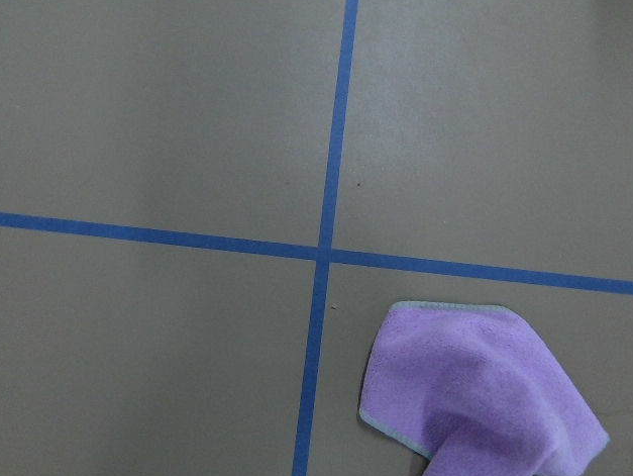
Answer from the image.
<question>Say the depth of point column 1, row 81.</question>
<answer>Close to 36.0 cm.</answer>
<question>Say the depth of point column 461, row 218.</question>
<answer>Close to 35.5 cm.</answer>
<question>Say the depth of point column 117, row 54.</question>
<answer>Close to 36.8 cm.</answer>
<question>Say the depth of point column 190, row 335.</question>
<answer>Close to 33.1 cm.</answer>
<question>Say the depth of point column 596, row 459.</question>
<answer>Close to 32.7 cm.</answer>
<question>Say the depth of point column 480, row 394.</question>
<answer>Close to 26.8 cm.</answer>
